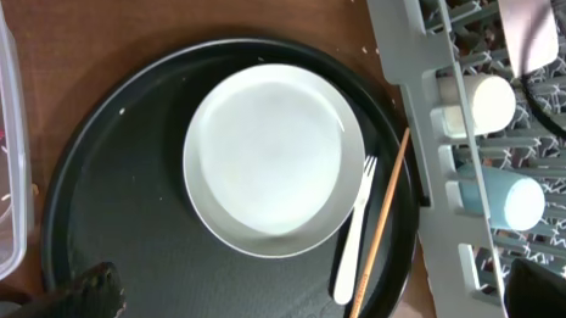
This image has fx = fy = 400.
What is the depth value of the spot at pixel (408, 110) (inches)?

17.5 in

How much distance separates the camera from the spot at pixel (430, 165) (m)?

0.423 m

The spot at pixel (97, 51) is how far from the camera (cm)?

35.2 cm

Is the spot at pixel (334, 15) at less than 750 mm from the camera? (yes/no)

yes

